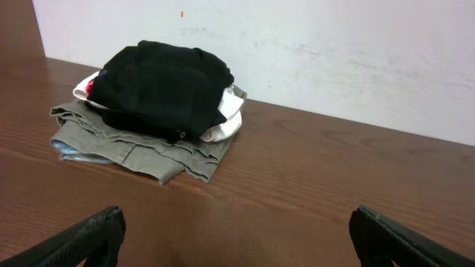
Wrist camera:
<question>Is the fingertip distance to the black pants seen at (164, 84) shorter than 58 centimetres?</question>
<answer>yes</answer>
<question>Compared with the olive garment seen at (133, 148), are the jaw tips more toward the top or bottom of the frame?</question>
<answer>bottom</answer>
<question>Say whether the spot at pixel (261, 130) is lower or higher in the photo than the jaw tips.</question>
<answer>higher</answer>
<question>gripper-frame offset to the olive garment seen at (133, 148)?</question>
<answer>left by 14.4 centimetres / down by 9.0 centimetres / forward by 21.4 centimetres</answer>
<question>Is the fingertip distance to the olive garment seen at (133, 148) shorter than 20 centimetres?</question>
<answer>no</answer>
